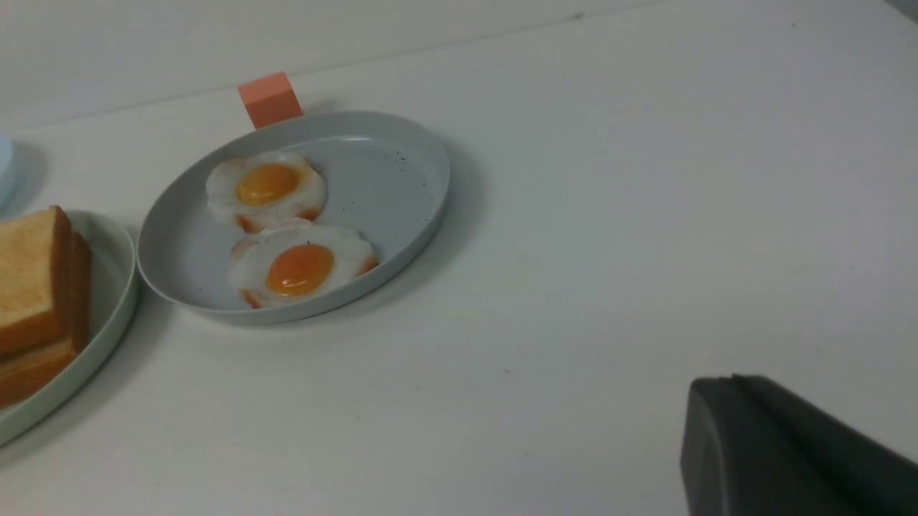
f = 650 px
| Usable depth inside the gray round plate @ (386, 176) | 1.6 cm |
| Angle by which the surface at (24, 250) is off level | 5° |
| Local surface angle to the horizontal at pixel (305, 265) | 5° |
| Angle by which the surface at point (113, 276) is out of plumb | 82° |
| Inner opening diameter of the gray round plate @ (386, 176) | 17.9 cm |
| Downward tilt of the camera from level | 43° |
